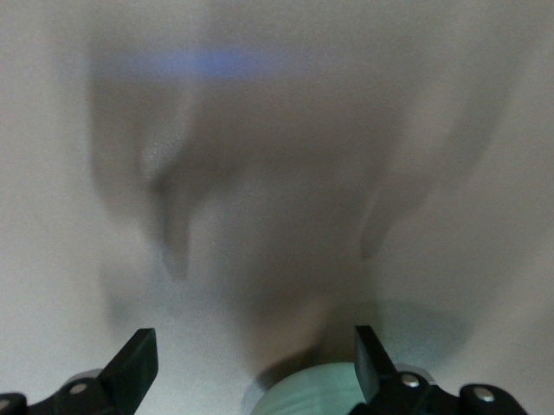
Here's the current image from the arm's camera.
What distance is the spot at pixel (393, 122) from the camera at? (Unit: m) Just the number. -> 0.126
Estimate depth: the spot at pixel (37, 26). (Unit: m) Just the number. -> 0.099
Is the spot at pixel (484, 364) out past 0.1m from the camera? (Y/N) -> Y
